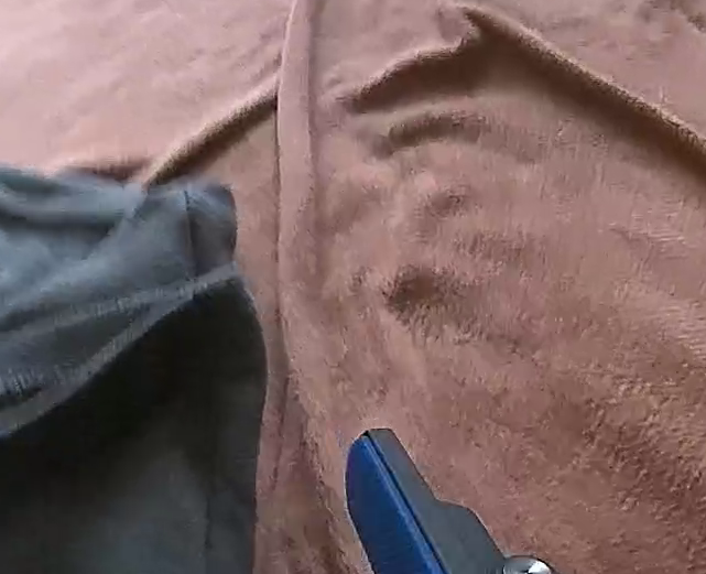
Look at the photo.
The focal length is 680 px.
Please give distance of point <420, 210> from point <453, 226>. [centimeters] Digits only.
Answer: 1.1
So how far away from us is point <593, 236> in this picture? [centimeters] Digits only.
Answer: 18.6
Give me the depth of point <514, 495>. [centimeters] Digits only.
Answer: 15.5
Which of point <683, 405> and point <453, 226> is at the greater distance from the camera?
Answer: point <453, 226>
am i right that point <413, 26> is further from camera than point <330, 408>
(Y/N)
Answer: Y
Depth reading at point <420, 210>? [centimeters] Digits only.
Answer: 19.6
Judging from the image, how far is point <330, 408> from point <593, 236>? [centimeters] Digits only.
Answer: 8.6
